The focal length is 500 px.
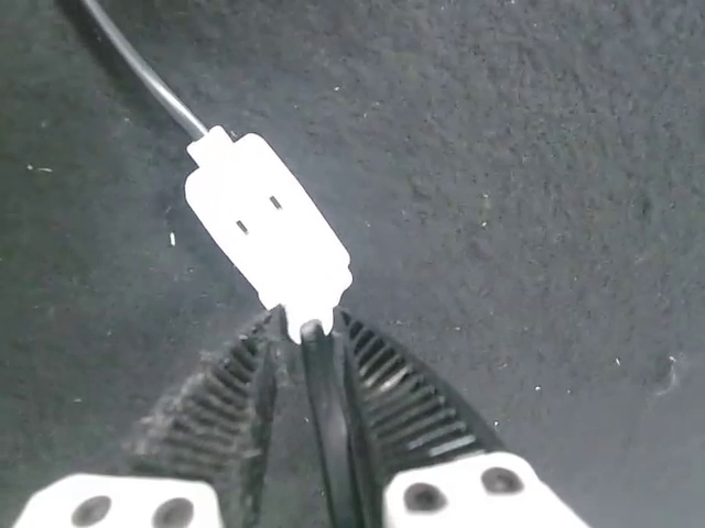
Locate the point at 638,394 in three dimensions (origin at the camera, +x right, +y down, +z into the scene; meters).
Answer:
(0.134, 0.063, 0.230)

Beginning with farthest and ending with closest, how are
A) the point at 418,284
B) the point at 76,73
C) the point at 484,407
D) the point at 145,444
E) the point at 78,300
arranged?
the point at 484,407, the point at 418,284, the point at 78,300, the point at 76,73, the point at 145,444

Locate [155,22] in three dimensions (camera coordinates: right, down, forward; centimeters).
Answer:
(-5.2, -6.4, 13.7)

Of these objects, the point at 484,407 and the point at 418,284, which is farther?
the point at 484,407

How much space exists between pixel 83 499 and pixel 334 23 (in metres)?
0.132

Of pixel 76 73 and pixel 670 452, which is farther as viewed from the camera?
pixel 670 452

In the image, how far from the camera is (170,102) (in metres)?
0.144

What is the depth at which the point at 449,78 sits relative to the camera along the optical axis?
160mm

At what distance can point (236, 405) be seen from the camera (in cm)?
9.5

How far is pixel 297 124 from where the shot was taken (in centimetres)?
15.4

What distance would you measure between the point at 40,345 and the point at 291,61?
4.67 inches

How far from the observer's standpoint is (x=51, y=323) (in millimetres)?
158

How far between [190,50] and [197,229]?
52 millimetres

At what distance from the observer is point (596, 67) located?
6.75 inches

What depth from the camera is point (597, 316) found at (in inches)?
8.20

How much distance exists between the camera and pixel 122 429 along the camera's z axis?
17.6 centimetres

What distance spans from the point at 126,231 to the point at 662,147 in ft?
0.632
